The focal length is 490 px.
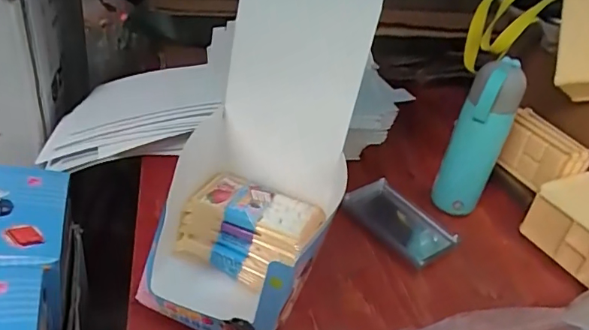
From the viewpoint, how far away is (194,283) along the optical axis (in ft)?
1.733

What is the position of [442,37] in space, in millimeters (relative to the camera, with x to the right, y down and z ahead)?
(329, -286, 1092)

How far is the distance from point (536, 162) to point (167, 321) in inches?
21.59

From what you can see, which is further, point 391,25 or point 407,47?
point 407,47

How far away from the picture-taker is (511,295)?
1.939 ft

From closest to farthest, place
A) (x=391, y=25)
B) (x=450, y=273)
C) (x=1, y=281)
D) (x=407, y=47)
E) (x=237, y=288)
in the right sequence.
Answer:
1. (x=1, y=281)
2. (x=237, y=288)
3. (x=450, y=273)
4. (x=391, y=25)
5. (x=407, y=47)

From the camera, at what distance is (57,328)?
512mm

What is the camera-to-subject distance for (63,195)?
56.0cm

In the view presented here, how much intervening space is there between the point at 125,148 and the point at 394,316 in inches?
16.31

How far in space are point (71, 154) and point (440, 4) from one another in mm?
736

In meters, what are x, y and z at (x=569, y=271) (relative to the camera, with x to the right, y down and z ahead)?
(0.353, 0.137, 0.629)

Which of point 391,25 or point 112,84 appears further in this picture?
point 391,25

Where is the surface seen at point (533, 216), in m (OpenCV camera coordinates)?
(0.317, 0.068, 0.651)

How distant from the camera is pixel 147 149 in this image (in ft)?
2.266

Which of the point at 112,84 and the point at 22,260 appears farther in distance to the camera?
the point at 112,84

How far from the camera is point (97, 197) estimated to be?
1.053 metres

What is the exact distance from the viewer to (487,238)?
666 mm

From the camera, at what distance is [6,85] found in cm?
70.6

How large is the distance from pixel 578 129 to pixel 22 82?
2.658 feet

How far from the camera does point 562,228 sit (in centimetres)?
61.8

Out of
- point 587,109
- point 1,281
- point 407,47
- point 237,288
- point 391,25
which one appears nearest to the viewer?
point 1,281

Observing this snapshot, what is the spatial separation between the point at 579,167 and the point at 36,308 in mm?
680

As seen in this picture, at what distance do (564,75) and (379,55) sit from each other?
43.4cm
